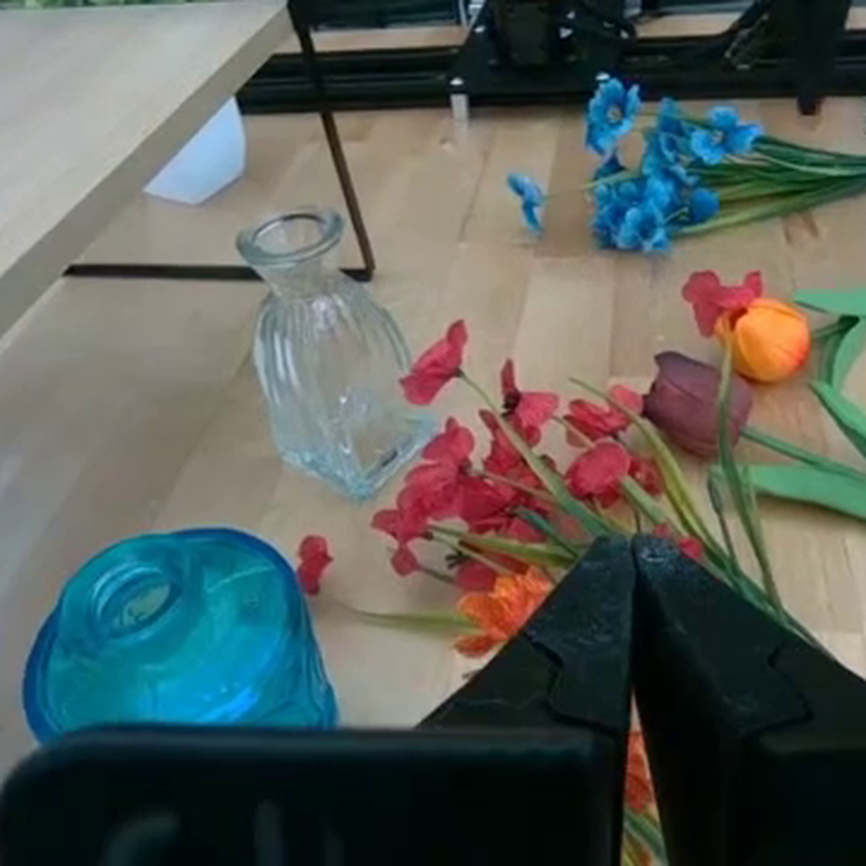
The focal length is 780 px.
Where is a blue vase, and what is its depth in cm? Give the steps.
Pixel: (176, 641)
Edges: (36, 638), (308, 626)
Size in pixels = sqrt((308 - 36)^2 + (638 - 626)^2) = 272 px
Real size: about 6.9 cm
Distance from the camera = focal length * real size / size in pixels = 780 * 6.9 / 272 = 19.8 cm
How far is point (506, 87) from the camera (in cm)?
57.4
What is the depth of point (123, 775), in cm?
3.6
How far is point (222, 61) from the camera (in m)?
0.29
